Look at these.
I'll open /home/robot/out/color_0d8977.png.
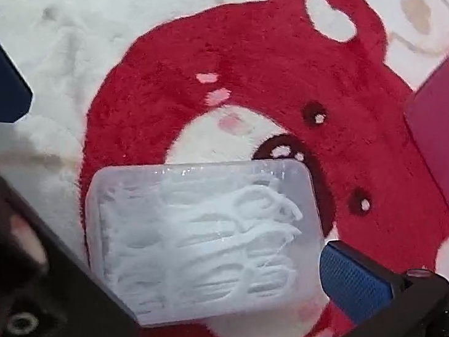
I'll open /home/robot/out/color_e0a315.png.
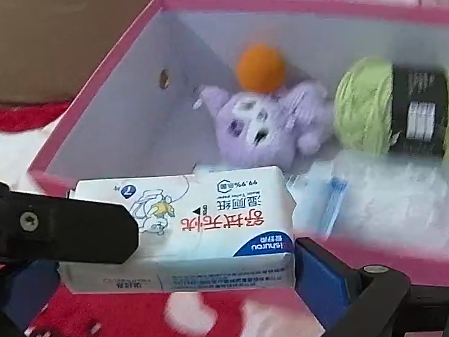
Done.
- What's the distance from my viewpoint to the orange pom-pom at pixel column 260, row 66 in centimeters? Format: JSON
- {"value_cm": 37.2}
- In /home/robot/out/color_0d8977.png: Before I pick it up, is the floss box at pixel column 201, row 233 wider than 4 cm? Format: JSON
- {"value": true}
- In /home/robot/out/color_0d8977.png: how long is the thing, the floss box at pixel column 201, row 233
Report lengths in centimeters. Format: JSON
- {"value_cm": 9.3}
